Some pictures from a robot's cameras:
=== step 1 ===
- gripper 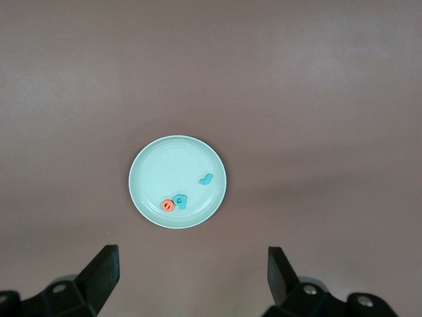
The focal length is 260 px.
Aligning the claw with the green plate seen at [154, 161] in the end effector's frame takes 10.7 cm to the left and 1.1 cm up.
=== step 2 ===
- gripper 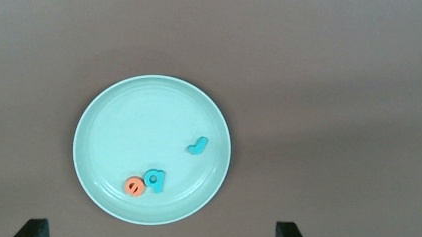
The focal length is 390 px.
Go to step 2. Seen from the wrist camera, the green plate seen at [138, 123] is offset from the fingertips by 5.5 cm to the left.
